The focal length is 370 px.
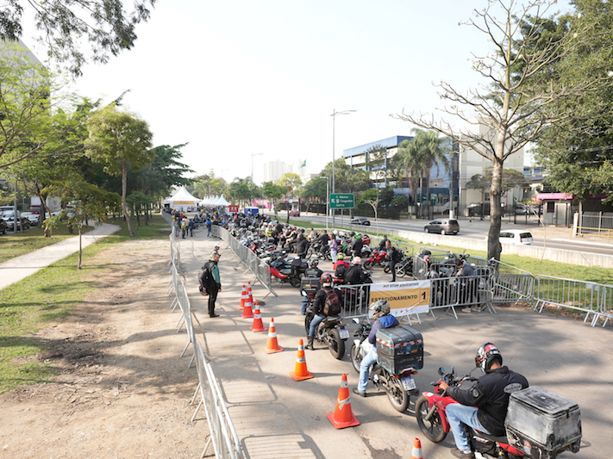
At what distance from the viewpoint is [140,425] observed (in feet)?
16.4

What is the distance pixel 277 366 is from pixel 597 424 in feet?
15.9

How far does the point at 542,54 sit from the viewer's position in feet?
35.5

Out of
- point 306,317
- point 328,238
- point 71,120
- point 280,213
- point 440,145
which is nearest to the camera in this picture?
point 306,317

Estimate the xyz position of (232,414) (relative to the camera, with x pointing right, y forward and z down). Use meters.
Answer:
(-1.04, 5.20, 2.62)

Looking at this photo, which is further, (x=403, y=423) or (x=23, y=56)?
(x=23, y=56)

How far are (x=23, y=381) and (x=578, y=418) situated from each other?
7967mm

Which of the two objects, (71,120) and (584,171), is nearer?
(71,120)

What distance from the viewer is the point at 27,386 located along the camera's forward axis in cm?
617

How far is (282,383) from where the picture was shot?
608 centimetres

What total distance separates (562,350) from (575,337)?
3.71 feet

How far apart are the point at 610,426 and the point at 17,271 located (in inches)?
747

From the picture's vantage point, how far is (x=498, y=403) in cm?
367

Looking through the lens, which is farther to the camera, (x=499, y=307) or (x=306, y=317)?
(x=499, y=307)

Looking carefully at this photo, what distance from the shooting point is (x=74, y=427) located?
500cm

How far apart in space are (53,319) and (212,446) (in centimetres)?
734

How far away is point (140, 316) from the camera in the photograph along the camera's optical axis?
9901 millimetres

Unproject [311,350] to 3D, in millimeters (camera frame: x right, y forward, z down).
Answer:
(110, 7445, 2453)

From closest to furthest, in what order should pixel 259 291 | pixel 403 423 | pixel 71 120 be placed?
pixel 403 423 < pixel 259 291 < pixel 71 120

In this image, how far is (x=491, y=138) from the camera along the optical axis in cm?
1333

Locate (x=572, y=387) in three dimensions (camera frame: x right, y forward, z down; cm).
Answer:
(440, 597, 262)

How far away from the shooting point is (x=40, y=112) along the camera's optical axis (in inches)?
513

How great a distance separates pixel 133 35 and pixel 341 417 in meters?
11.5
